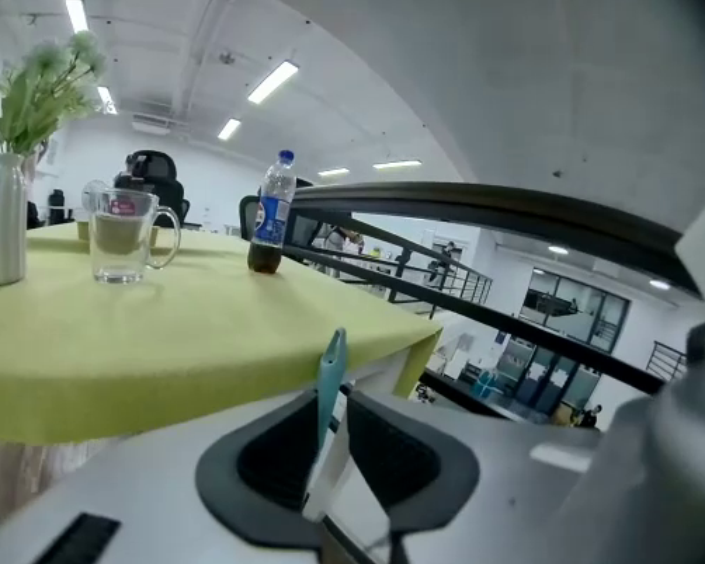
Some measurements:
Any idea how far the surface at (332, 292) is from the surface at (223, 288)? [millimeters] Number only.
179
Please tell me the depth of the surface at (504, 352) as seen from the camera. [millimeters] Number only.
6104
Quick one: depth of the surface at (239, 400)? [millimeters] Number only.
109
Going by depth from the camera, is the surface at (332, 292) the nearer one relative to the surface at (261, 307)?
No.
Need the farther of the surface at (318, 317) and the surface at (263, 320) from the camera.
surface at (318, 317)
